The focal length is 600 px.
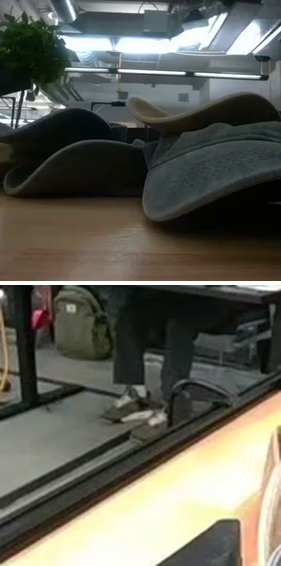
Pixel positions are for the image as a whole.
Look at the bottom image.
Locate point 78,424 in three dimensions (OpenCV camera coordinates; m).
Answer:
(-0.299, -0.003, 3.240)

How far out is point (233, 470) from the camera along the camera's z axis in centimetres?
56.7

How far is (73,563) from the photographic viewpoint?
422 mm

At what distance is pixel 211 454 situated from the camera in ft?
1.97

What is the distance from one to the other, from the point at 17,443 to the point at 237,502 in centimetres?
260.2

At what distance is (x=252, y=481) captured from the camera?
545mm

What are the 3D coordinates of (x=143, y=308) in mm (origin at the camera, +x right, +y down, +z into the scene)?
(28, -562, 2950)

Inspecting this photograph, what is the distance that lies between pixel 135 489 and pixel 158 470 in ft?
0.15

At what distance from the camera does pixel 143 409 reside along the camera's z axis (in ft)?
11.16

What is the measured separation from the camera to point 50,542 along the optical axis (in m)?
0.45

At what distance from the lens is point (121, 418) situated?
10.891 feet

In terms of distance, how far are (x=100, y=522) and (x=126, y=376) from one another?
279.1 centimetres

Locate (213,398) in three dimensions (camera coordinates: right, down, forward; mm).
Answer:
(87, -31, 703)

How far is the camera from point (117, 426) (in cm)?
320.7

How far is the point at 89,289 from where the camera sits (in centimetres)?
433.2
